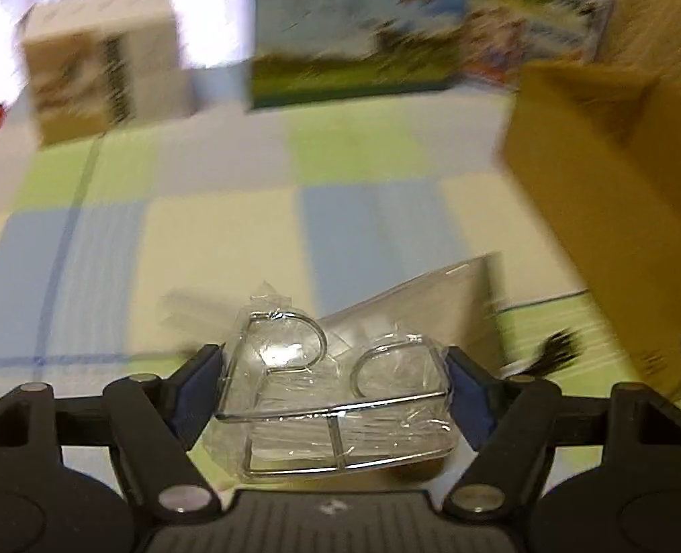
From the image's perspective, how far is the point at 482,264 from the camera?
1.123 ft

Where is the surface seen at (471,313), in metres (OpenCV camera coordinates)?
(0.087, 0.025, 0.326)

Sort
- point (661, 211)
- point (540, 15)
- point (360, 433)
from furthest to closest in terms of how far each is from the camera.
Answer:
point (540, 15), point (661, 211), point (360, 433)

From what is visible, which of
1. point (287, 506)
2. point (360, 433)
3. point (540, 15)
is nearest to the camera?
point (287, 506)

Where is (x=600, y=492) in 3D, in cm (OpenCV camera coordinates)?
(3.6, 3.1, 5.9)

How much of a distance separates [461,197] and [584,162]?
138 millimetres

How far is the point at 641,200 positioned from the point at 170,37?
0.471m

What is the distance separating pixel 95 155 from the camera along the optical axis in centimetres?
48.6

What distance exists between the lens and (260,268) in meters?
0.412

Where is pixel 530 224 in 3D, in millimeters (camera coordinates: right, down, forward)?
(192, -50, 481)

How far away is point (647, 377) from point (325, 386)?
0.332 metres

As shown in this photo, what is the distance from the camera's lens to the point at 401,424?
0.140 m

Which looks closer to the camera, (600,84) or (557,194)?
(557,194)

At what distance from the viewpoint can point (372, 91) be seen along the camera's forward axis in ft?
1.976

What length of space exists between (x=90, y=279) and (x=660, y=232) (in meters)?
0.452

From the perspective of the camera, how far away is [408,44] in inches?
22.25

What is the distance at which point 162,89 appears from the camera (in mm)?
503

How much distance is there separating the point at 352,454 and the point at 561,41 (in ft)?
2.126

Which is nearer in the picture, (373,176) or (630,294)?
(630,294)

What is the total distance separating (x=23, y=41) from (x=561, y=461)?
23.73 inches

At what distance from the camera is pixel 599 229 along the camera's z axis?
0.393 meters

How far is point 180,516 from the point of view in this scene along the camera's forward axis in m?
0.059

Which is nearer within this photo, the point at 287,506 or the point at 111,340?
the point at 287,506
